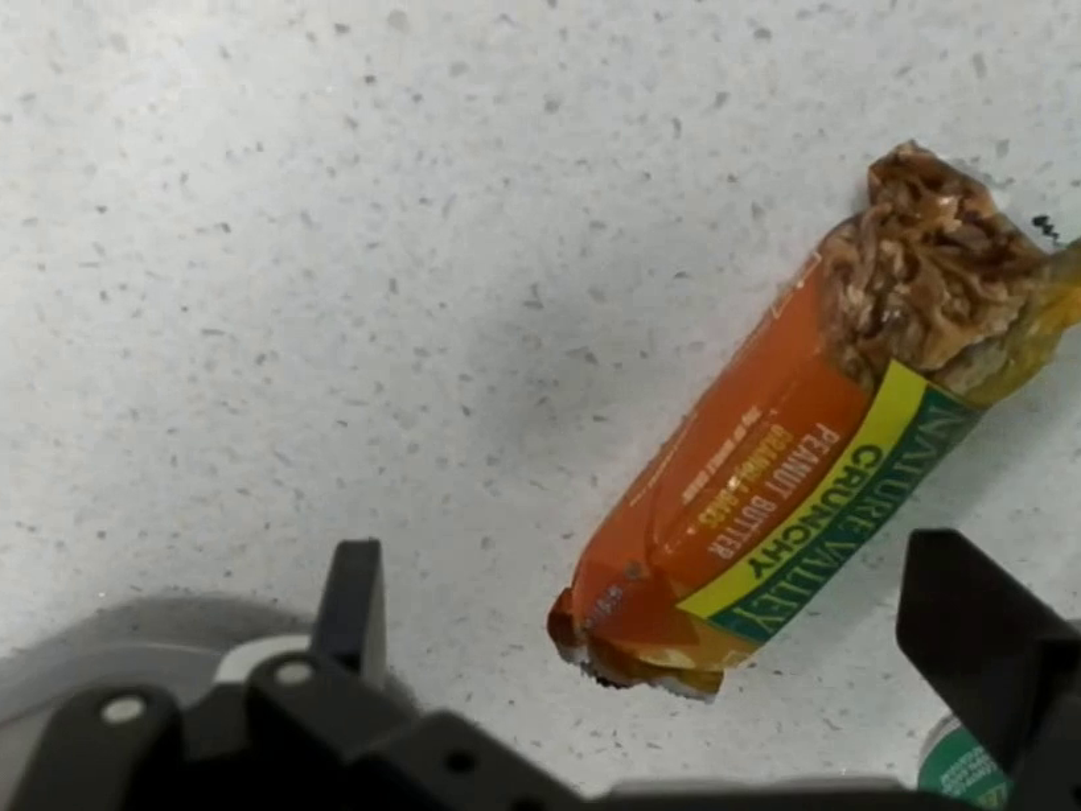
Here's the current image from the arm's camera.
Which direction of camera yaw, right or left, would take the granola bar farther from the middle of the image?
left
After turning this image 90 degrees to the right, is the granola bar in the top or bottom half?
bottom
